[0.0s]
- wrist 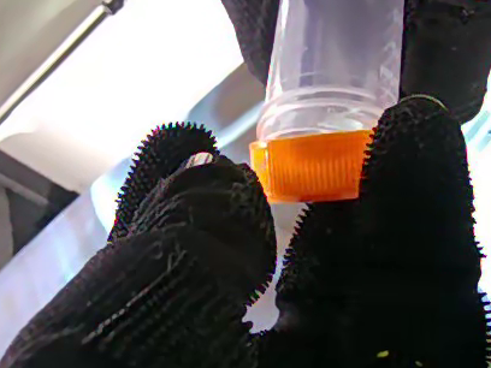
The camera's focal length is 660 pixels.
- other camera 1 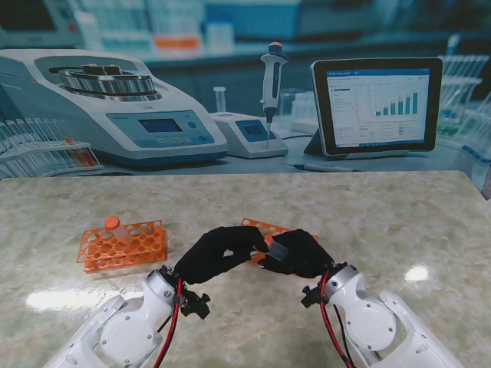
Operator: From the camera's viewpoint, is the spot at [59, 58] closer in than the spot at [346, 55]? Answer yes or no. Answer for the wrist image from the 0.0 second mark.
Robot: No.
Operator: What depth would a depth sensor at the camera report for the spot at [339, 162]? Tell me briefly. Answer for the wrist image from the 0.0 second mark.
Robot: Estimated at 134 mm.
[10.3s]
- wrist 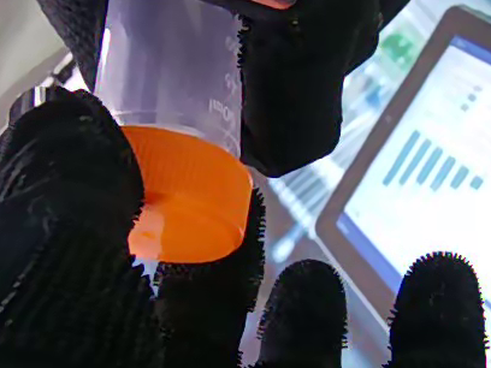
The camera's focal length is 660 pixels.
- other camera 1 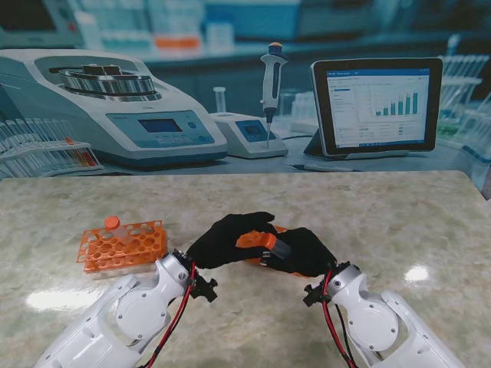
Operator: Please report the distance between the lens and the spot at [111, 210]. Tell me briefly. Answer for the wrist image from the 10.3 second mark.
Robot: Roughly 89 mm from the viewpoint.
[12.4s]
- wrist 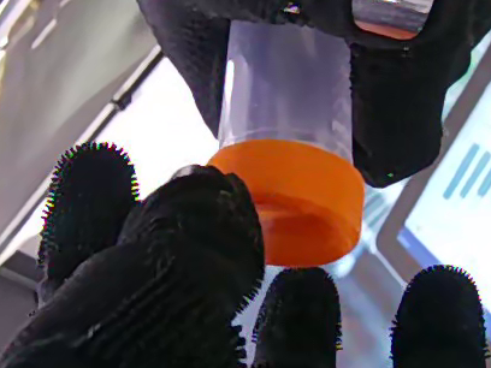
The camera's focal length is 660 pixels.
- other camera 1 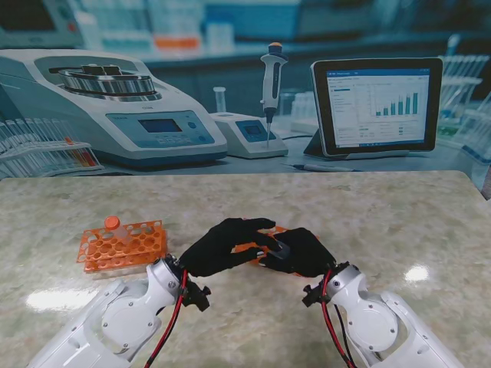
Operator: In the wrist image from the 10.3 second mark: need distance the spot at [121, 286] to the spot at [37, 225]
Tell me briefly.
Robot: Somewhere around 13 mm.
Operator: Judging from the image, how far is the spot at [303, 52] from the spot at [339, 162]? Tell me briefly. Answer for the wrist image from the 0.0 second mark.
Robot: About 27 mm.
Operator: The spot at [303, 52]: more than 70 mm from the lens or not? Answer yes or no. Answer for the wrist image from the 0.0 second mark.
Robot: Yes.
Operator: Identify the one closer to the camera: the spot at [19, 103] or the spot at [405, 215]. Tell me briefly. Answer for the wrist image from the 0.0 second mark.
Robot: The spot at [405, 215], by the look of it.
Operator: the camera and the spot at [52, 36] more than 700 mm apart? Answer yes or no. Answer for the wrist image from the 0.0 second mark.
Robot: Yes.
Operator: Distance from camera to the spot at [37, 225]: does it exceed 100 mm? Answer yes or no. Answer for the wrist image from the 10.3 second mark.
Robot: No.
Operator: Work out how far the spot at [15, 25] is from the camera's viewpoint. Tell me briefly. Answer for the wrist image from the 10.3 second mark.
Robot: Roughly 1791 mm from the viewpoint.
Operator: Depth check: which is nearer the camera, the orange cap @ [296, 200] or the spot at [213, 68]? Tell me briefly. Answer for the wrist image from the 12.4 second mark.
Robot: The orange cap @ [296, 200] is in front.
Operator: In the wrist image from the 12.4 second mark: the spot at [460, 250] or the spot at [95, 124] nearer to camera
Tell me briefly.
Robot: The spot at [460, 250], I think.
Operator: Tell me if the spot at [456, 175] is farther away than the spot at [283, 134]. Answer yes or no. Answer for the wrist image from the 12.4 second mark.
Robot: Yes.
